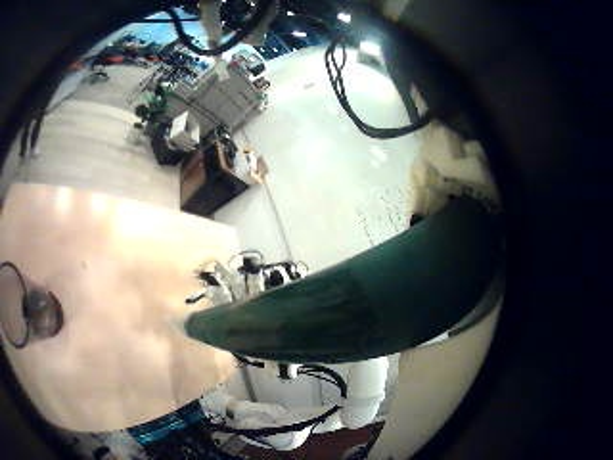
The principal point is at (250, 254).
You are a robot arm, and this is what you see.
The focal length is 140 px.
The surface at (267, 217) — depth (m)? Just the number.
1.308
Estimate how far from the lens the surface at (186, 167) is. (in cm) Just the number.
149.2
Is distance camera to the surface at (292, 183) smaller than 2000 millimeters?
Yes.
